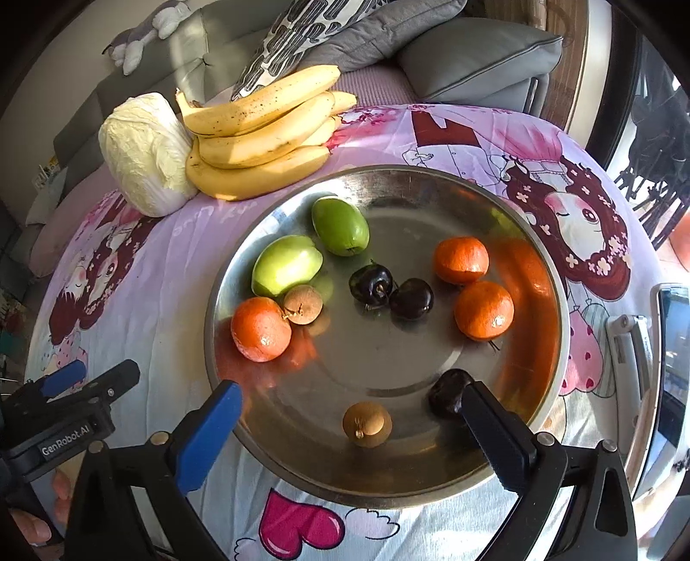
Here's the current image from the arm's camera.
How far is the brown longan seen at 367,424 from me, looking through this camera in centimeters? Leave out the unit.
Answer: 12.3
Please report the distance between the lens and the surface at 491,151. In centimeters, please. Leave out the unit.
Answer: 24.1
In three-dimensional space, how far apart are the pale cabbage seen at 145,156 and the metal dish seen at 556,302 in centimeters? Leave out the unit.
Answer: 38.3
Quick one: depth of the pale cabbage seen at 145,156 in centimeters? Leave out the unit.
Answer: 18.4
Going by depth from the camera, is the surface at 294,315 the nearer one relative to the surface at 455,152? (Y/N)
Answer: Y.
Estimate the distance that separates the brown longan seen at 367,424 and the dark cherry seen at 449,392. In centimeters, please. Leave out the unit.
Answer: 4.7
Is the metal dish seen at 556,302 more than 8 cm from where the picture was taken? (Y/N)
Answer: Y.
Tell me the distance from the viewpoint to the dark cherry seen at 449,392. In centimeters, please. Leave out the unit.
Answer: 12.9
